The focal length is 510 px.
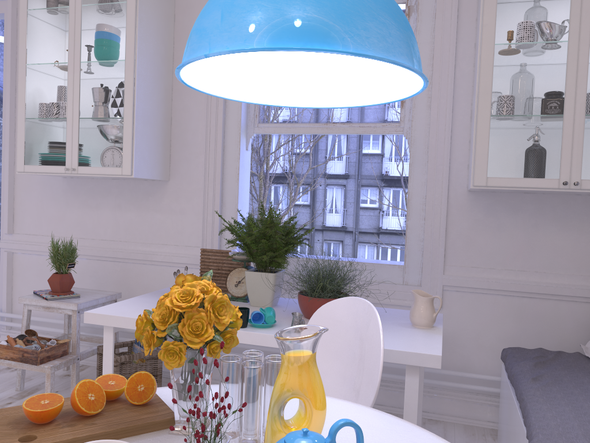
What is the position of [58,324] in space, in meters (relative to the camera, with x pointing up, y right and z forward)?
(-0.71, -1.63, 3.52)

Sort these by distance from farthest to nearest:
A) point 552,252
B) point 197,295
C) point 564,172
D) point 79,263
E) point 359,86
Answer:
point 79,263
point 552,252
point 564,172
point 359,86
point 197,295

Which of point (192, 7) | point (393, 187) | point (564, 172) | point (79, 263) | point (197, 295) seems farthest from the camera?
point (393, 187)

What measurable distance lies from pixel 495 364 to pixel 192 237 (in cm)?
190

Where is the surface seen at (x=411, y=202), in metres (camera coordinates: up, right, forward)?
(0.11, 0.65, 2.86)

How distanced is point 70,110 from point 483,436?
287cm

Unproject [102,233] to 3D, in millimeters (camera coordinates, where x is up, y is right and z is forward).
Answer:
(-79, -1278, 3398)

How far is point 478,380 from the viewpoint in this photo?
2747mm

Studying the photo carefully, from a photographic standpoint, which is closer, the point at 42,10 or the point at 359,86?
the point at 359,86

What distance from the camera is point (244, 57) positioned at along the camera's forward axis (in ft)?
4.47

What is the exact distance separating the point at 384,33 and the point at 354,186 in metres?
5.35

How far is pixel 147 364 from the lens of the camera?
2.85 metres

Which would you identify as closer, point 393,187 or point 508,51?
point 508,51

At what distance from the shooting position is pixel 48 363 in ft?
8.67

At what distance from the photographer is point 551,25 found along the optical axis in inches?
88.2

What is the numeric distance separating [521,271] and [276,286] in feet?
4.22

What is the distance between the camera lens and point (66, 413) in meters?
1.14

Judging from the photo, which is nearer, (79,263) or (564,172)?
(564,172)

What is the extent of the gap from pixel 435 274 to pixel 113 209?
2077mm

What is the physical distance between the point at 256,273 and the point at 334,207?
3.97 m

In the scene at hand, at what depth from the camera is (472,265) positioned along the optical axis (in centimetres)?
274

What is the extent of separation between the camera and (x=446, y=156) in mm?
2751

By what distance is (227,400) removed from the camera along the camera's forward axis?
1.05 meters
